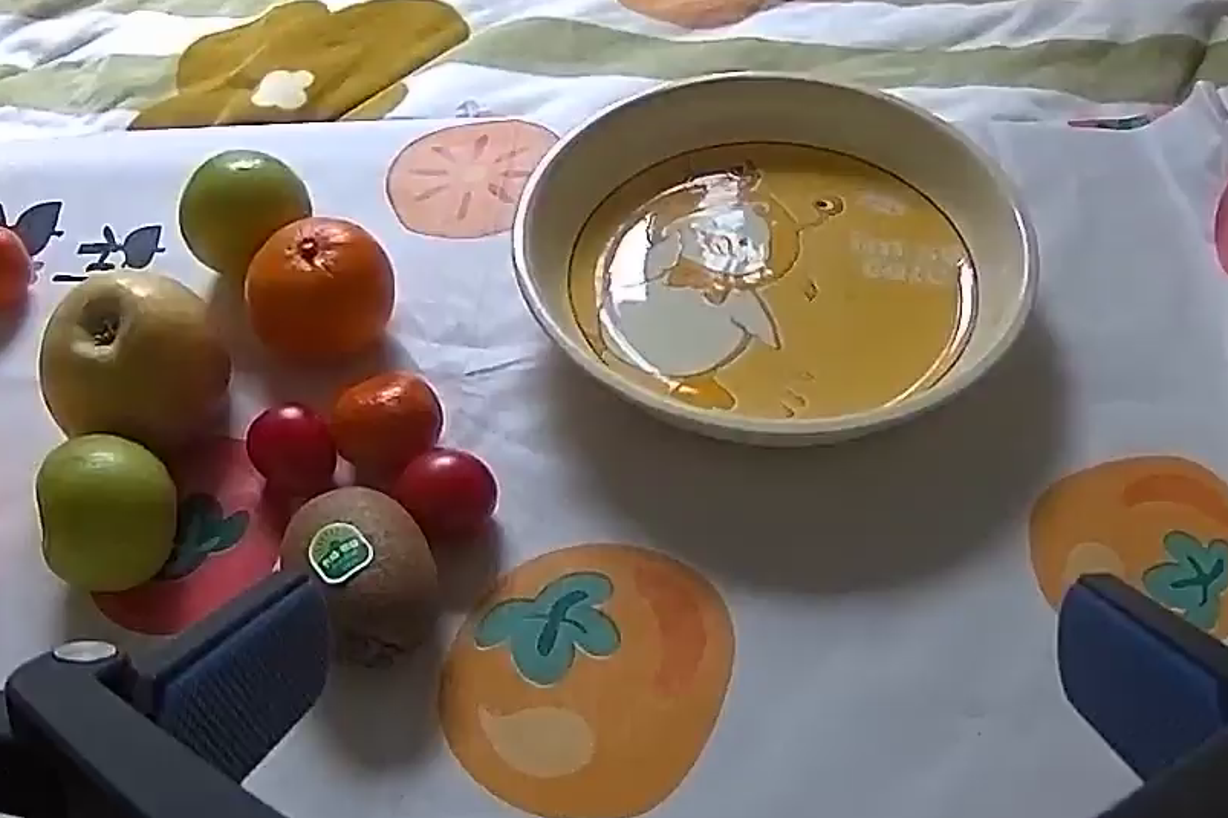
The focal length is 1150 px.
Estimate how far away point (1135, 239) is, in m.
0.479
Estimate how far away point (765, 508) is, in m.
0.389
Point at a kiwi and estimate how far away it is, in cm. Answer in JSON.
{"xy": [360, 543], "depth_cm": 33.4}
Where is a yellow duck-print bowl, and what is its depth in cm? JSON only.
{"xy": [766, 260], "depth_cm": 46.3}
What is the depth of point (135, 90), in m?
0.898
